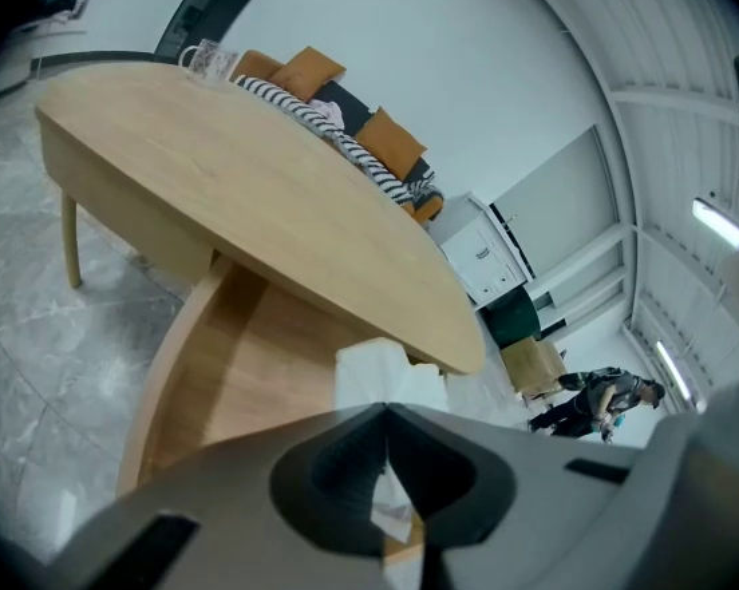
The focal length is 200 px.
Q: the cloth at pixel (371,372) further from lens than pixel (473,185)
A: No
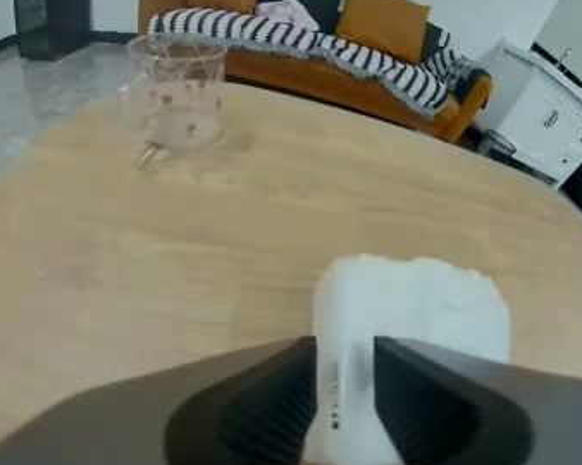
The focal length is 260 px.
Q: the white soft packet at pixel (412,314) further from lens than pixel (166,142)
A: No
